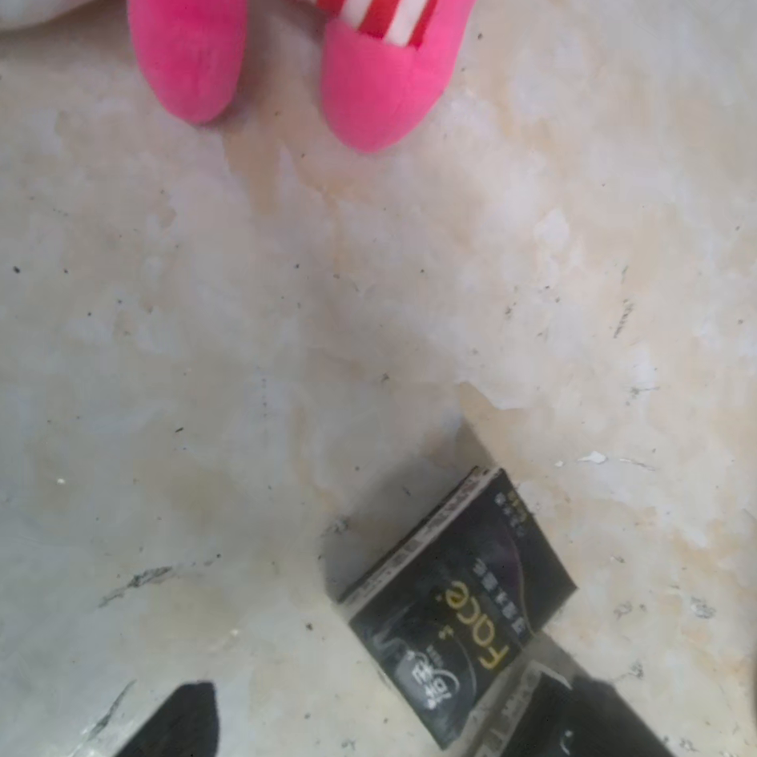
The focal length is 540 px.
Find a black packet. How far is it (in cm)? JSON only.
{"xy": [452, 603], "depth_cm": 15.1}
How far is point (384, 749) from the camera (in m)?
0.165
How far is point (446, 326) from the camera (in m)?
0.184
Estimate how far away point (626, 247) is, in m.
0.221
